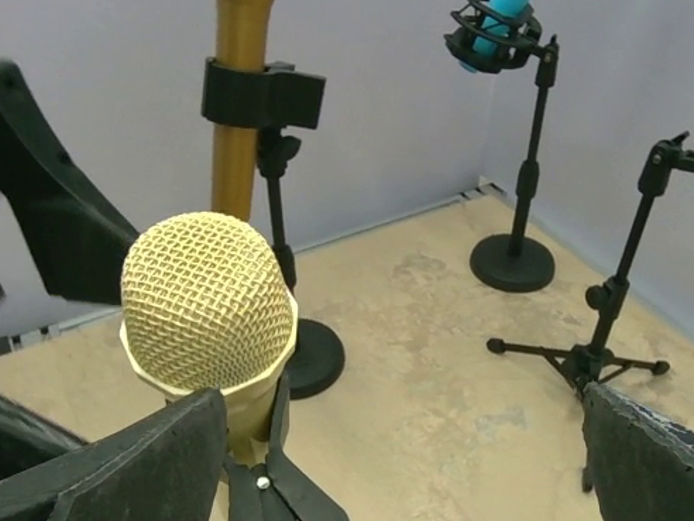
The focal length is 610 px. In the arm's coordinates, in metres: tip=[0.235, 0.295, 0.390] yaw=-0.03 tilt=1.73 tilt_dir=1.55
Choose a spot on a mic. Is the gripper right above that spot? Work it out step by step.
Mic: at (208, 333)
Spot straight below the gripper: below the image
Error right in the image ≈ -0.049 m
Error up in the image ≈ 0.017 m
Image right, in the arm's axes = (cos(yaw), sin(yaw)) = (cos(-0.03), sin(-0.03)) = (1.000, -0.030)
Image up, in the arm's axes = (-sin(yaw), cos(yaw)) = (0.030, 1.000)
Move = error right · image right + error up · image up = -0.049 · (1.000, -0.030) + 0.017 · (0.030, 1.000) = (-0.048, 0.018) m
Target = tip + move = (0.235, 0.295) + (-0.048, 0.018) = (0.187, 0.313) m
Length of the move = √((-0.048)² + 0.018²) = 0.051 m
Lined up (within 0.02 m)? 0.051 ≥ 0.02, so no
